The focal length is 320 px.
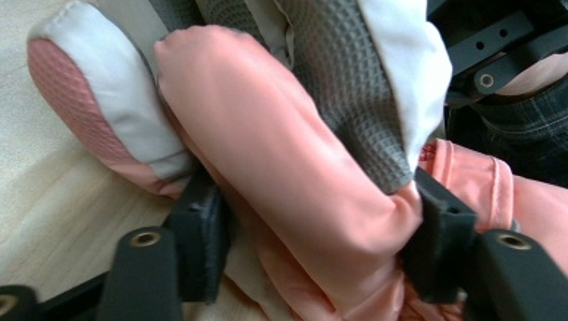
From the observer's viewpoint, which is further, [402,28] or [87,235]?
[87,235]

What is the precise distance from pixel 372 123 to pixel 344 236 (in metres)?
0.025

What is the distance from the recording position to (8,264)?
7.3 cm

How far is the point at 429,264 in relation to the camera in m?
0.067

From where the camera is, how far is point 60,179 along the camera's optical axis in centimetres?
8.7

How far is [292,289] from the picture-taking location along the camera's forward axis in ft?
0.275

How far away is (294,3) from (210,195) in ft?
0.141

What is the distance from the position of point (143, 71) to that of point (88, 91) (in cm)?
1.1

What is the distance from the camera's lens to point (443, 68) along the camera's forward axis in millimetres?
70

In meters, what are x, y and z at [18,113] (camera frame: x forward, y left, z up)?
(0.086, 0.073, 0.013)

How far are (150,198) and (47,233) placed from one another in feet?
0.092

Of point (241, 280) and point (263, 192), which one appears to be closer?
point (263, 192)

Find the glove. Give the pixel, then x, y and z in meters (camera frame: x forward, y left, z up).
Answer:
[284,154], at (0.064, 0.000, 0.001)

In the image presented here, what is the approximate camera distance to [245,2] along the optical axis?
6.7 cm

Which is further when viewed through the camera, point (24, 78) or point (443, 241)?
point (24, 78)

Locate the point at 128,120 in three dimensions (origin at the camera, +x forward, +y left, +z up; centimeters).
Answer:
(6.7, 3.3, 0.8)

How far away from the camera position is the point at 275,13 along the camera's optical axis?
0.219 ft

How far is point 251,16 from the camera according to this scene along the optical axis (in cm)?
6.9
